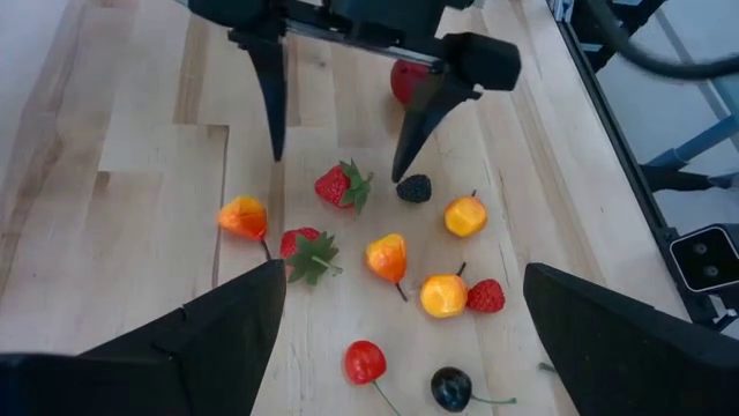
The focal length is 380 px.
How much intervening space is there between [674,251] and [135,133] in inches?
17.34

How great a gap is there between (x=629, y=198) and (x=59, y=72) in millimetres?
499

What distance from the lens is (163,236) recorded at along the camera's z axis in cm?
25.3

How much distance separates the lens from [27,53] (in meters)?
0.296

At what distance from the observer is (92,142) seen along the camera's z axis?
10.74 inches

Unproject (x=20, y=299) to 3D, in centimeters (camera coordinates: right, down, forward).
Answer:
(-21.0, 5.3, 22.1)

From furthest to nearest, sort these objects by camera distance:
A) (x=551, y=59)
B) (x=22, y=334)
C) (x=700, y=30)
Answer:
(x=700, y=30) → (x=551, y=59) → (x=22, y=334)

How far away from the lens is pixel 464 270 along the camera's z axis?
0.281m

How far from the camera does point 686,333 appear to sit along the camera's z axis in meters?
0.065

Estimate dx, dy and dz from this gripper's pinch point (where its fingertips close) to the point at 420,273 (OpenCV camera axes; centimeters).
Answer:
(2.5, 2.6, 16.4)

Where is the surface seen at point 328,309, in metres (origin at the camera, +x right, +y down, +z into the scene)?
(-0.030, 0.065, 0.251)

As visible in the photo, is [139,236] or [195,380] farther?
[139,236]

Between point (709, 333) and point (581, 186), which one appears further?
point (581, 186)

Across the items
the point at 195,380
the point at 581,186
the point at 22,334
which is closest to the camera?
the point at 195,380

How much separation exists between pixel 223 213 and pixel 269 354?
169 mm

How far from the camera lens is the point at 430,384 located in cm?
24.1

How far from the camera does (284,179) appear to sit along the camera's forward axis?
288 millimetres

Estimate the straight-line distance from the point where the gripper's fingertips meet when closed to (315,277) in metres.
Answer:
0.155

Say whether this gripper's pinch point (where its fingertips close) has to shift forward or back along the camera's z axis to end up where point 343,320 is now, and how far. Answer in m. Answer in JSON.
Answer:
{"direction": "forward", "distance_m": 0.140}

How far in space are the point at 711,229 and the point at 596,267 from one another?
8.5cm

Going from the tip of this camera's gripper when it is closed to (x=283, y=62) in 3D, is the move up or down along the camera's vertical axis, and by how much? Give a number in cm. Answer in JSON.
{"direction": "up", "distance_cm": 10.2}

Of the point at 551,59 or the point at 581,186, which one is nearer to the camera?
the point at 581,186

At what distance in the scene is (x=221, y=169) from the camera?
28.2 centimetres

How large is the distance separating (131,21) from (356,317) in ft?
1.066

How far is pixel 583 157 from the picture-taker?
355 mm

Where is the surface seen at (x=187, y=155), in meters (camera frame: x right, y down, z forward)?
(-0.140, -0.042, 0.282)

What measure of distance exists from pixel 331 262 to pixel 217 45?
0.227 metres
